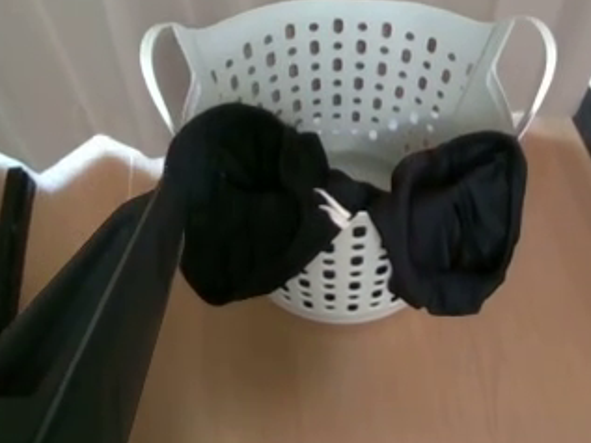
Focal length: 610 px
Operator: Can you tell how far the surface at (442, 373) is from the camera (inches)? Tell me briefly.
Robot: The surface at (442, 373) is at a depth of 33.3 in.
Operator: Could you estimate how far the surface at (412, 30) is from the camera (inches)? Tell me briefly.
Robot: The distance between the lens and the surface at (412, 30) is 33.1 in.
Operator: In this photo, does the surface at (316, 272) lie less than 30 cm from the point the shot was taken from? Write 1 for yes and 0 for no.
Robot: 0
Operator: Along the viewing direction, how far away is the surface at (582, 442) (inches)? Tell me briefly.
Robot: In camera coordinates, the surface at (582, 442) has a depth of 30.6 in.
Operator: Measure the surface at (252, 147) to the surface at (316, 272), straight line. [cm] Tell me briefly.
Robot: As the crow flies, the surface at (252, 147) to the surface at (316, 272) is 18.1 cm.
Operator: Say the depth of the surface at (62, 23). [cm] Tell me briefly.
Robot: From the viewpoint of this photo, the surface at (62, 23) is 89.3 cm away.
